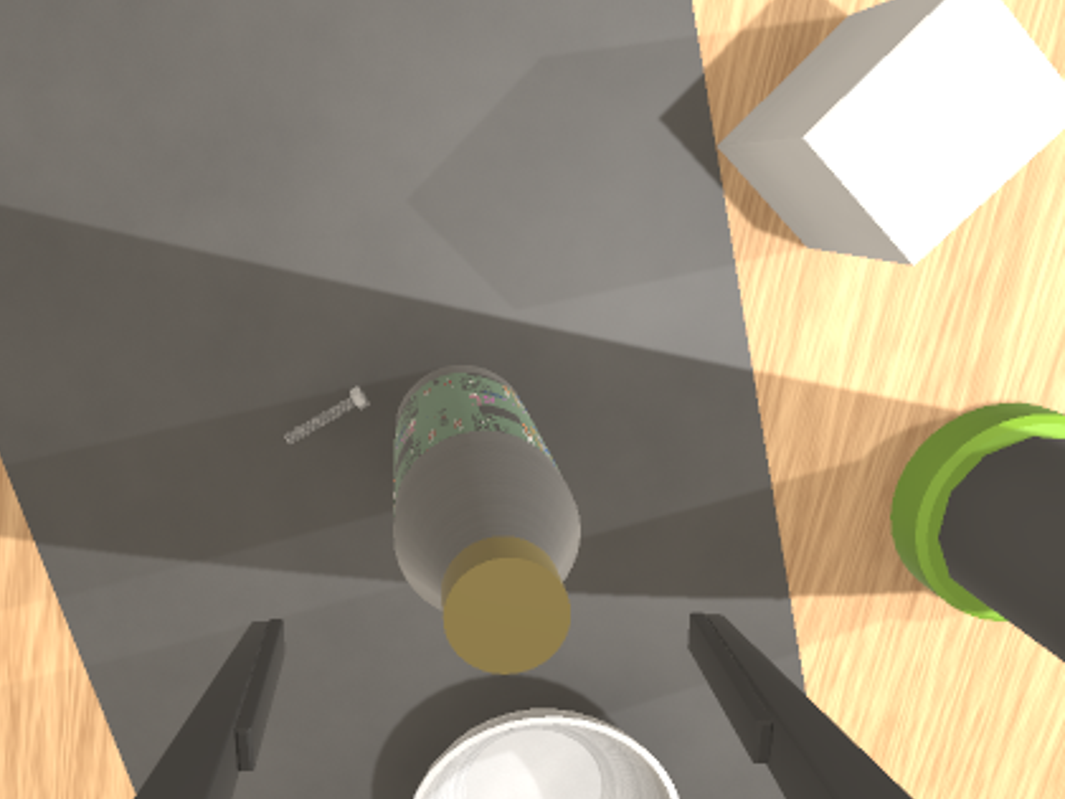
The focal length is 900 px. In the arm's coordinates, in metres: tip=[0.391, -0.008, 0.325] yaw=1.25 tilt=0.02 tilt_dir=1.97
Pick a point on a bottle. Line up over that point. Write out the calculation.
Bottle: at (483, 518)
Spot straight below the gripper: (433, 356)
Error right in the image ~ 0.007 m
Error up in the image ~ -0.015 m
Image right, in the arm's axes = (cos(yaw), sin(yaw)) = (cos(1.25), sin(1.25)) = (0.315, 0.949)
Image up, in the arm's axes = (-sin(yaw), cos(yaw)) = (-0.949, 0.315)
Move = error right * image right + error up * image up = 0.007 * (0.315, 0.949) + (-0.015) * (-0.949, 0.315) = (0.016, 0.002) m
Goal = tip + move = (0.391, -0.008) + (0.016, 0.002) = (0.407, -0.006) m
Length of the move = sqrt(0.016**2 + 0.002**2) = 0.016 m
Lined up already (within 0.02 m)? 0.016 < 0.02, so yes
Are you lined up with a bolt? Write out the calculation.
Bolt: at (330, 414)
Spot straight below the gripper: (433, 356)
Error right in the image ~ -0.041 m
Error up in the image ~ -0.021 m
Image right, in the arm's axes = (cos(yaw), sin(yaw)) = (cos(1.25), sin(1.25)) = (0.315, 0.949)
Image up, in the arm's axes = (-sin(yaw), cos(yaw)) = (-0.949, 0.315)
Move = error right * image right + error up * image up = -0.041 * (0.315, 0.949) + (-0.021) * (-0.949, 0.315) = (0.007, -0.046) m
Goal = tip + move = (0.391, -0.008) + (0.007, -0.046) = (0.398, -0.054) m
Length of the move = sqrt(0.007**2 + (-0.046)**2) = 0.047 m
Lined up (within 0.02 m)? 0.047 >= 0.02, so no
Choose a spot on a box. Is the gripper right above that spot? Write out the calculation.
Box: at (901, 123)
Spot straight below the gripper: (433, 356)
Error right in the image ~ 0.138 m
Error up in the image ~ 0.083 m
Image right, in the arm's axes = (cos(yaw), sin(yaw)) = (cos(1.25), sin(1.25)) = (0.315, 0.949)
Image up, in the arm's axes = (-sin(yaw), cos(yaw)) = (-0.949, 0.315)
Move = error right * image right + error up * image up = 0.138 * (0.315, 0.949) + 0.083 * (-0.949, 0.315) = (-0.035, 0.157) m
Goal = tip + move = (0.391, -0.008) + (-0.035, 0.157) = (0.356, 0.149) m
Length of the move = sqrt((-0.035)**2 + 0.157**2) = 0.161 m
Lined up (within 0.02 m)? 0.161 >= 0.02, so no
